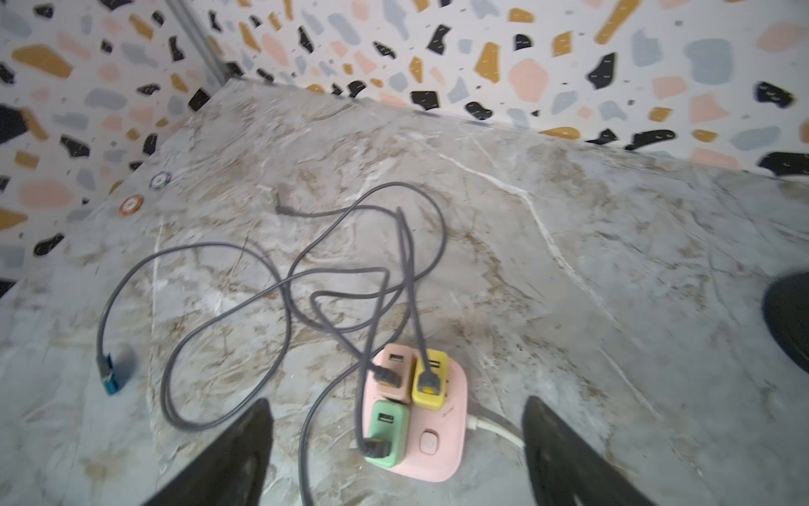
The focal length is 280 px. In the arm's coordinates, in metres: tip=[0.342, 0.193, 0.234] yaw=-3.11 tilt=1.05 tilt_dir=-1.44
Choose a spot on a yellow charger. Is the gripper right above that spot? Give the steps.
Yellow charger: at (428, 399)
Going straight down, the gripper lands at: (433, 435)
Gap right in the image ~ 0.000 m
Gap up in the image ~ 0.021 m
Image right, in the arm's axes = (cos(yaw), sin(yaw)) = (cos(-3.11), sin(-3.11)) = (-1.000, -0.032)
Image up, in the arm's axes = (-sin(yaw), cos(yaw)) = (0.032, -1.000)
Move = gap right * image right + gap up * image up = 0.000 * (-1.000, -0.032) + 0.021 * (0.032, -1.000) = (0.001, -0.021) m
New position = tip + move = (0.342, 0.193) + (0.001, -0.021) = (0.343, 0.172) m
Length of the move = sqrt(0.001**2 + (-0.021)**2) = 0.021 m
Lined up (within 0.02 m)? 0.021 >= 0.02, so no
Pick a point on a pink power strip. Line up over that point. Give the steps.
Pink power strip: at (436, 431)
Going straight down, the gripper lands at: (433, 435)
Gap right in the image ~ 0.003 m
Gap up in the image ~ 0.003 m
Image right, in the arm's axes = (cos(yaw), sin(yaw)) = (cos(-3.11), sin(-3.11)) = (-1.000, -0.032)
Image up, in the arm's axes = (-sin(yaw), cos(yaw)) = (0.032, -1.000)
Move = gap right * image right + gap up * image up = 0.003 * (-1.000, -0.032) + 0.003 * (0.032, -1.000) = (-0.003, -0.003) m
New position = tip + move = (0.342, 0.193) + (-0.003, -0.003) = (0.339, 0.190) m
Length of the move = sqrt((-0.003)**2 + (-0.003)**2) = 0.004 m
Lined up already (within 0.02 m)? 0.004 < 0.02, so yes
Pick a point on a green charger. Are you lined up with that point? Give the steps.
Green charger: at (389, 424)
Going straight down, the gripper lands at: (433, 435)
Gap right in the image ~ -0.030 m
Gap up in the image ~ 0.005 m
Image right, in the arm's axes = (cos(yaw), sin(yaw)) = (cos(-3.11), sin(-3.11)) = (-1.000, -0.032)
Image up, in the arm's axes = (-sin(yaw), cos(yaw)) = (0.032, -1.000)
Move = gap right * image right + gap up * image up = -0.030 * (-1.000, -0.032) + 0.005 * (0.032, -1.000) = (0.030, -0.004) m
New position = tip + move = (0.342, 0.193) + (0.030, -0.004) = (0.372, 0.189) m
Length of the move = sqrt(0.030**2 + (-0.004)**2) = 0.030 m
Lined up (within 0.02 m)? 0.030 >= 0.02, so no
